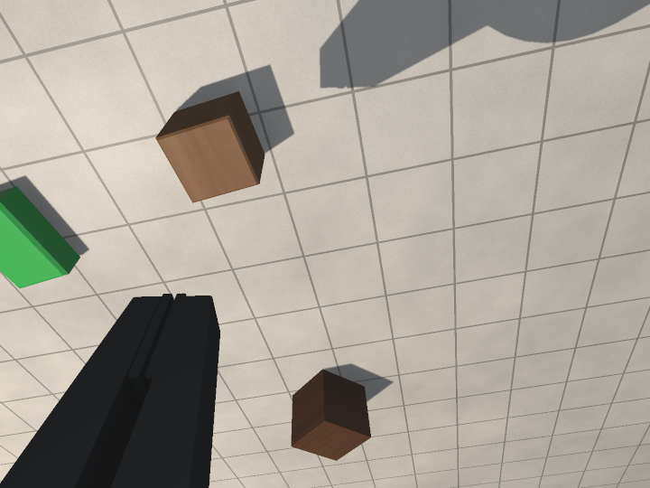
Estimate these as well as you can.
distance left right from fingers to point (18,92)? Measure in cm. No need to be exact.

8 cm left.

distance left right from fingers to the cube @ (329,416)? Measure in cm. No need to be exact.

4 cm right.

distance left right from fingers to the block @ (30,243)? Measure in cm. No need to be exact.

9 cm left.

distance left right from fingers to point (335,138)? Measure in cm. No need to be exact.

4 cm right.

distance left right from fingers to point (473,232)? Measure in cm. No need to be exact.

11 cm right.

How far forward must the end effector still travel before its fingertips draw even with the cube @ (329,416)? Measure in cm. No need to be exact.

6 cm.

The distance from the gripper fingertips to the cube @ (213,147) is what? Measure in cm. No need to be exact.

6 cm.

